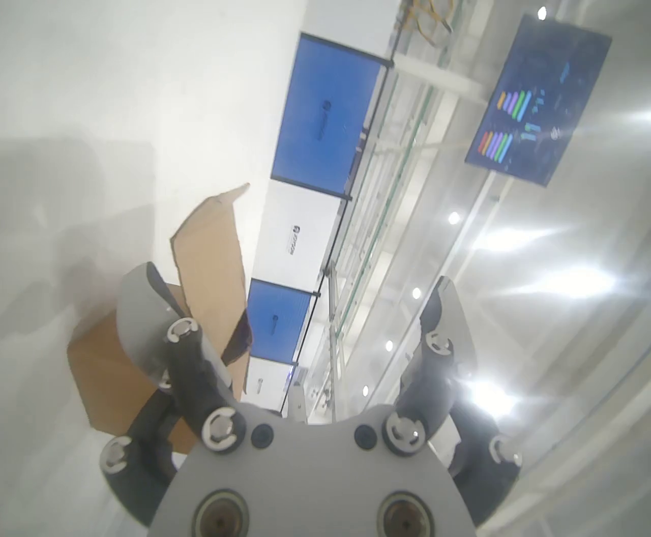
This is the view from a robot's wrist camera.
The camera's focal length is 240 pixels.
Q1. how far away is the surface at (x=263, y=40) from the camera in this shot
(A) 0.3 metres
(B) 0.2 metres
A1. (A)

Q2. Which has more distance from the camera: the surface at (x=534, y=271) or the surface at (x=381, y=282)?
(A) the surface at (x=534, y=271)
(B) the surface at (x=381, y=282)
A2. (B)

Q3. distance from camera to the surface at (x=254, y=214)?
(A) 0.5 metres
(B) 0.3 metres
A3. (A)

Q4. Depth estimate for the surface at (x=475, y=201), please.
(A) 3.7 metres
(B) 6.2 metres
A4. (A)

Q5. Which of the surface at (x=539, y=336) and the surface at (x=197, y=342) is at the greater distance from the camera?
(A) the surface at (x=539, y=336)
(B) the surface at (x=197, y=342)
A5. (A)

